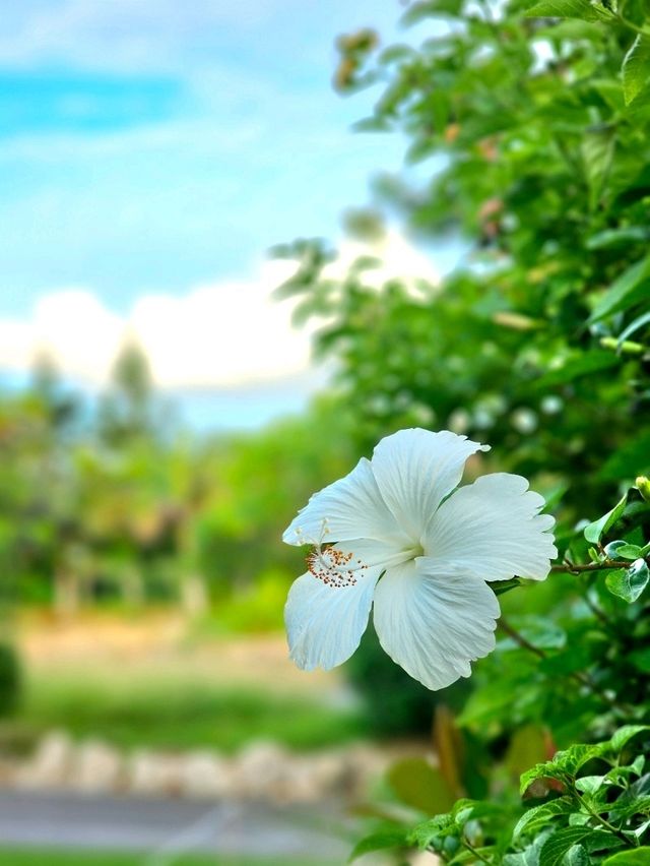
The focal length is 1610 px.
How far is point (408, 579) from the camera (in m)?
0.636
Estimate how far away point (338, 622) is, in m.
0.632
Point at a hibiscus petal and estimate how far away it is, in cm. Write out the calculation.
Location: (494, 530)
Endpoints: (431, 523), (553, 538)
Apparent size = sqrt((553 - 431)^2 + (538 - 523)^2) = 123 px
True size ≈ 4.7 cm
Depth = focal length * true size / apparent size = 1610 * 4.7 / 123 = 61.5 cm
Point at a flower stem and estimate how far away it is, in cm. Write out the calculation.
Location: (590, 566)
Endpoints: (550, 569), (630, 563)
Apparent size = sqrt((630 - 550)^2 + (569 - 563)^2) = 80 px
True size ≈ 3.0 cm
Depth = focal length * true size / apparent size = 1610 * 3.0 / 80 = 60.4 cm
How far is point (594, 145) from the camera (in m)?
0.950
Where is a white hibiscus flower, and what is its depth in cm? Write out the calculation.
Location: (412, 557)
Endpoints: (288, 642), (526, 482)
Apparent size = sqrt((526 - 288)^2 + (642 - 482)^2) = 287 px
True size ≈ 11.3 cm
Depth = focal length * true size / apparent size = 1610 * 11.3 / 287 = 63.4 cm
